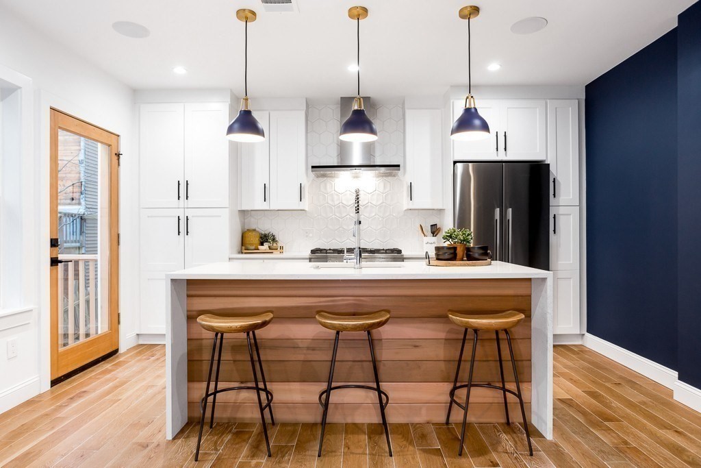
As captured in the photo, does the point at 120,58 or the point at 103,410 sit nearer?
the point at 103,410

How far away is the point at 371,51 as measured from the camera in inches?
140

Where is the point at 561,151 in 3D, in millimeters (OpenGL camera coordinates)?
(2250, 885, -4391)

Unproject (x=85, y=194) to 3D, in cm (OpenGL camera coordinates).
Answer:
(-238, 36, -369)

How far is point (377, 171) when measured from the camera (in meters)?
4.64

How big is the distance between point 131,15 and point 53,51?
2.94 ft

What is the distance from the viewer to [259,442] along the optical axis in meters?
2.36

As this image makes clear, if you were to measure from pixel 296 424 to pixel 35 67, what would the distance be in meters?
3.25

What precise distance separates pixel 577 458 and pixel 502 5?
285 cm

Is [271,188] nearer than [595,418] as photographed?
No

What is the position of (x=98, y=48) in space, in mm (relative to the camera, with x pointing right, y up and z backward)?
(-2139, 1573, -3482)

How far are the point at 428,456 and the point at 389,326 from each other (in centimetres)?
74

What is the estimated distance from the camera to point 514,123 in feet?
14.4

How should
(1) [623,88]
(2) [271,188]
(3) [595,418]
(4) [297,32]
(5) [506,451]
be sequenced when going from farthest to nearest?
(2) [271,188]
(1) [623,88]
(4) [297,32]
(3) [595,418]
(5) [506,451]

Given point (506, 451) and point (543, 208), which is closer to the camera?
point (506, 451)

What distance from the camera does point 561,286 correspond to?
172 inches

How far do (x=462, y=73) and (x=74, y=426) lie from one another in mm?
4234

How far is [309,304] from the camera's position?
102 inches

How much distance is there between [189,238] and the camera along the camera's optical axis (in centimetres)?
443

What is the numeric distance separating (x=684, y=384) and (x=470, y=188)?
2.32 m

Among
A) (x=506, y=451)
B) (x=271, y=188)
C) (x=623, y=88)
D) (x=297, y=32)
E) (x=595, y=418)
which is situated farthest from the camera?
(x=271, y=188)

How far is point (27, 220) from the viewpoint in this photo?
3.02 metres

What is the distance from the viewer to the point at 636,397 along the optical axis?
299 cm
